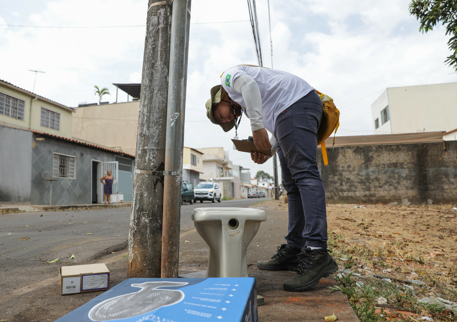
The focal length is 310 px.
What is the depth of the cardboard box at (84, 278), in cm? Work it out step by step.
Edge pixels: (60, 280), (109, 276)
True span ~ 27.5 cm
Span in pixels = sqrt((109 - 60)**2 + (280 - 276)**2) = 49 px
Distance from the camera = focal length * true span / span in pixels = 310 * 27.5 / 49 = 174.0 cm
